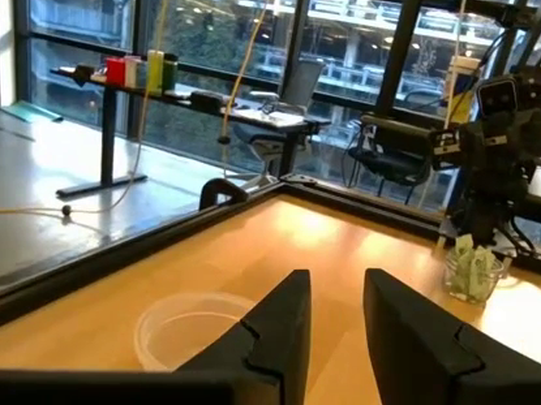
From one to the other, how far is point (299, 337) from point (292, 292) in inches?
0.76

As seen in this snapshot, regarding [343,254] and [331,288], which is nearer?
[331,288]

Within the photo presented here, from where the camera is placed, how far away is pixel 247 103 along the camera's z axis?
105.78 inches

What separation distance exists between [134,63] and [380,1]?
1.99 metres

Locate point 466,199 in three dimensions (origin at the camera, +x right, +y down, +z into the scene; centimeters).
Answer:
(33.1, -0.4, 69.6)

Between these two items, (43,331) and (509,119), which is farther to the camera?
(509,119)

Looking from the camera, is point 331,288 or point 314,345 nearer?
point 314,345

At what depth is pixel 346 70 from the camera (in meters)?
3.47

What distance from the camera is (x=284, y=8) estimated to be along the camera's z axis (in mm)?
3530

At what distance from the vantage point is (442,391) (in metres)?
0.06

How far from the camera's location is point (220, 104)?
7.616 ft

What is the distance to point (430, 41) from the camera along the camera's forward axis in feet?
9.62

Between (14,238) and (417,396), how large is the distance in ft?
8.53

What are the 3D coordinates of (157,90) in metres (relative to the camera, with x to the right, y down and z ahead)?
(-0.635, -0.630, 2.428)

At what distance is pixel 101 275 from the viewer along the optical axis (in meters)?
0.44

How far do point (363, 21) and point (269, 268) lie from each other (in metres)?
3.29

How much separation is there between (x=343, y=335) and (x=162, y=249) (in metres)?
0.25

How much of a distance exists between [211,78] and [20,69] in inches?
95.23

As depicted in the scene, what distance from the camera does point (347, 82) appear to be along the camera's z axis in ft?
11.39

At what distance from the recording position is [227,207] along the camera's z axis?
26.48 inches

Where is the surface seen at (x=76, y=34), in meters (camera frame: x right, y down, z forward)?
(-1.965, -1.705, 4.413)

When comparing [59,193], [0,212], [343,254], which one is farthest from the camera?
[59,193]

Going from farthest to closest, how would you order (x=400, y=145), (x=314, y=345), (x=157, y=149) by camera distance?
(x=157, y=149), (x=400, y=145), (x=314, y=345)
